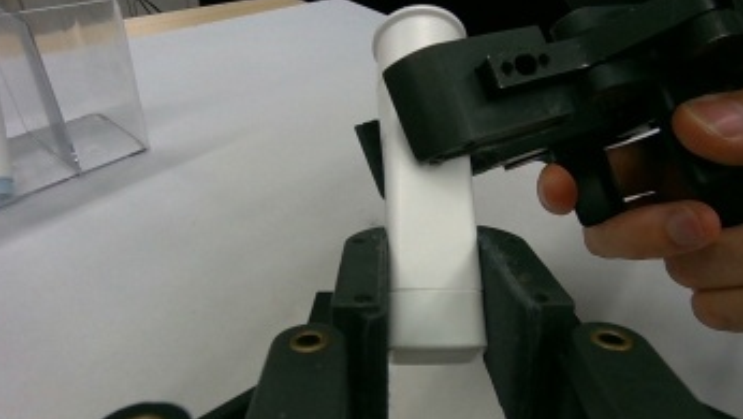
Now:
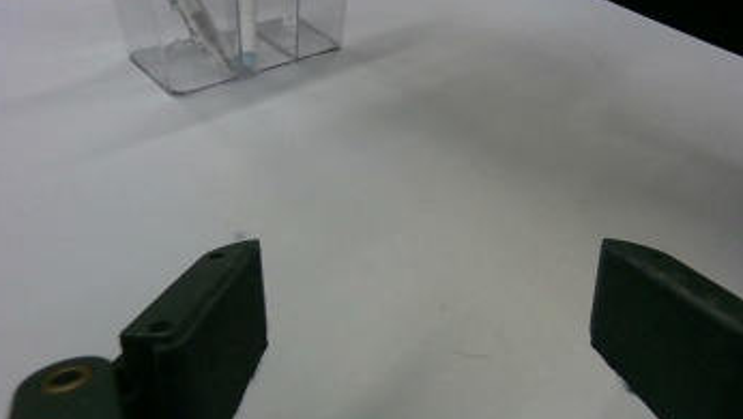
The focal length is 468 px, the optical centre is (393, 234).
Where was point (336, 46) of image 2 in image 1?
[142, 148]
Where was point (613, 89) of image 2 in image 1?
hidden
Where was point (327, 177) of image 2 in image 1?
[67, 349]
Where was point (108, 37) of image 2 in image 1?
out of view
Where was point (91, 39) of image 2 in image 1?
out of view
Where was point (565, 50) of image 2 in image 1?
hidden
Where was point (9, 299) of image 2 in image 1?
out of view
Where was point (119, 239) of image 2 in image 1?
out of view
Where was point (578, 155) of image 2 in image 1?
hidden
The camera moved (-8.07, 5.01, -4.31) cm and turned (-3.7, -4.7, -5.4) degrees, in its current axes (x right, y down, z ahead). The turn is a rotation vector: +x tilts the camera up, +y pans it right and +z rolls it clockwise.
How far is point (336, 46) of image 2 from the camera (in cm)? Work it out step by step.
In image 1: (142, 148)
Lens distortion: small
Corrected for the turn = (142, 148) rotated by (3.7, 4.7, 5.4) degrees = (196, 99)
Disparity in x = 196 − 336 = -140 px
Pixels from centre = 196 − 393 = -197 px
Depth = (focal length × move right − pixels from centre × move ahead) ÷ disparity = (468 × (-8.07) − (-197) × (-4.31)) ÷ (-140) = (-3776.76 − 849.07) ÷ (-140) = -4625.83 ÷ (-140) = 33.0 cm
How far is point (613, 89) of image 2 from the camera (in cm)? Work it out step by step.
In image 1: hidden, so can't triangulate
Depth by eye ≈ 35.3 cm
